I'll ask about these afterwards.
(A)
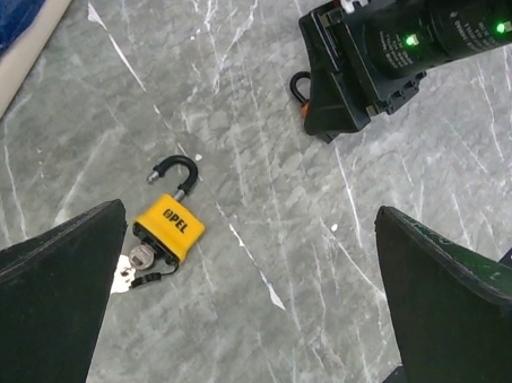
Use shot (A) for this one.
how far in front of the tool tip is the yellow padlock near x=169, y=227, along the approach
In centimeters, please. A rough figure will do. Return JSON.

{"result_cm": 9}

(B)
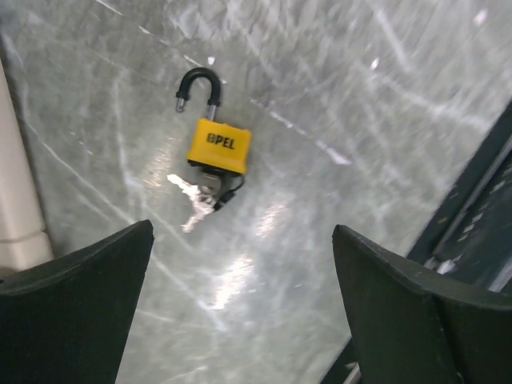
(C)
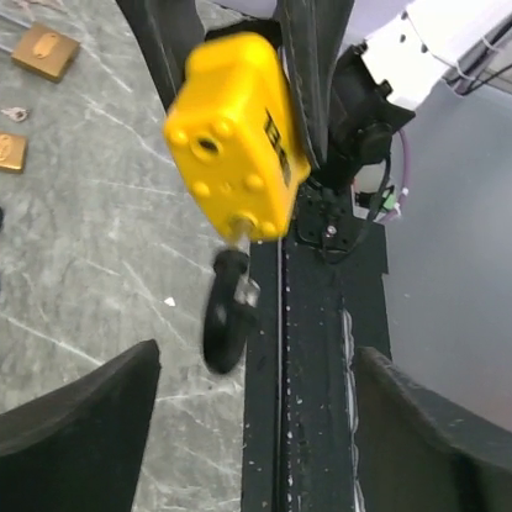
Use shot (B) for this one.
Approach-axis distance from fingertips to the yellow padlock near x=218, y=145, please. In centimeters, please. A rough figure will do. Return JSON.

{"result_cm": 10}

